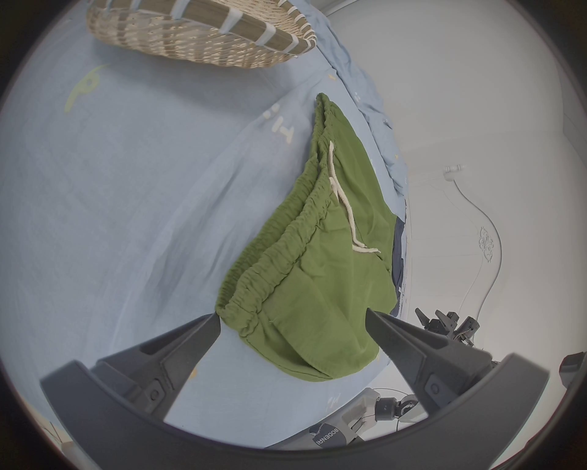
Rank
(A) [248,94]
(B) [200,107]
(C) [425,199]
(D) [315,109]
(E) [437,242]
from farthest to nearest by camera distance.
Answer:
(C) [425,199], (E) [437,242], (D) [315,109], (A) [248,94], (B) [200,107]

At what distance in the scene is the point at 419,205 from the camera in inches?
39.76

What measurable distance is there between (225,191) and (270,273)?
0.07m

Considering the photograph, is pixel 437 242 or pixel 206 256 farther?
pixel 437 242

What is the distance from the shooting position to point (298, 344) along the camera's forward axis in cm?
13.4

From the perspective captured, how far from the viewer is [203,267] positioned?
103 millimetres

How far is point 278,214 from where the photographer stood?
0.14 m

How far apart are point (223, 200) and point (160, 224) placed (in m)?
0.05

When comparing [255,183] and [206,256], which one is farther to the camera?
[255,183]

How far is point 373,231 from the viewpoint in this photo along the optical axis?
0.978ft

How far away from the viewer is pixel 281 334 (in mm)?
123

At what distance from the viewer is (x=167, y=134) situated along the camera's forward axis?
3.28 inches

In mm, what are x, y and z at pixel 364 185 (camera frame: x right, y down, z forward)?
(166, -117, 341)

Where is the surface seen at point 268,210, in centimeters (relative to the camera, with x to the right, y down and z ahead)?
(-2.4, -2.4, 14.9)

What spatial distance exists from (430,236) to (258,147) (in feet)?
3.92

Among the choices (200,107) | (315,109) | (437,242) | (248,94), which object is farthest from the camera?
(437,242)

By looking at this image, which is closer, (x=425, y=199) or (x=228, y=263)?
(x=228, y=263)

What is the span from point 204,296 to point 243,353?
0.06 m

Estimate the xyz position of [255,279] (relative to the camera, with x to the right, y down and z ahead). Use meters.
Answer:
(-0.026, 0.031, 0.105)

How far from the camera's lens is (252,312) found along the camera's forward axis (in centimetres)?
10.4

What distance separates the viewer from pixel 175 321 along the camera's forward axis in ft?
0.27

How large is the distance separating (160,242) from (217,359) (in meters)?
0.10

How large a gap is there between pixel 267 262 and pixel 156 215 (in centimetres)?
8.2
